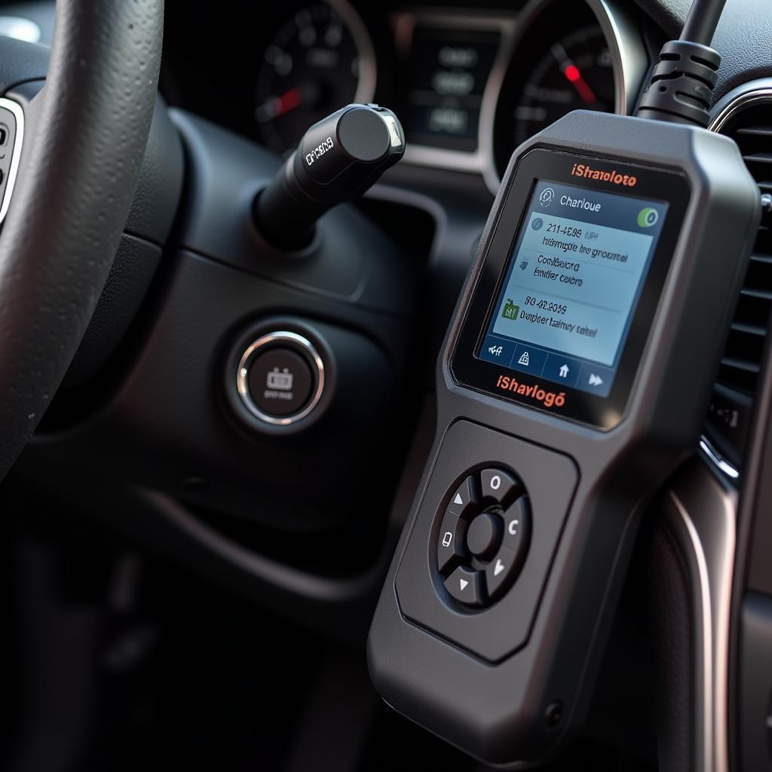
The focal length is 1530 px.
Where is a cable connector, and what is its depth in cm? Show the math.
Location: (681, 84)
Opposite edges: (664, 120), (702, 44)
Size in pixels = sqrt((702 - 664)^2 + (120 - 44)^2) = 85 px
Real size: about 2.9 cm
Distance = focal length * real size / size in pixels = 1530 * 2.9 / 85 = 52.2 cm
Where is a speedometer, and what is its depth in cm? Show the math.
Location: (551, 83)
Opposite edges: (494, 152), (602, 32)
Size in pixels = sqrt((602 - 494)^2 + (152 - 32)^2) = 161 px
Real size: about 7.7 cm
Distance = focal length * real size / size in pixels = 1530 * 7.7 / 161 = 73.2 cm
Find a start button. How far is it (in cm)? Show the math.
Location: (280, 378)
Opposite edges: (271, 423), (289, 332)
Size in pixels = sqrt((289 - 271)^2 + (423 - 332)^2) = 93 px
Real size: about 3.9 cm
Distance = focal length * real size / size in pixels = 1530 * 3.9 / 93 = 64.2 cm
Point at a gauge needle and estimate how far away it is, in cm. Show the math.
Location: (279, 105)
Opposite edges: (255, 117), (301, 94)
Size in pixels = sqrt((301 - 255)^2 + (117 - 94)^2) = 51 px
Real size: about 2.7 cm
Distance = focal length * real size / size in pixels = 1530 * 2.7 / 51 = 81.0 cm
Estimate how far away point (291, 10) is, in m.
0.807
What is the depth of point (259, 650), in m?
0.915
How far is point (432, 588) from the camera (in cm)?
52.5
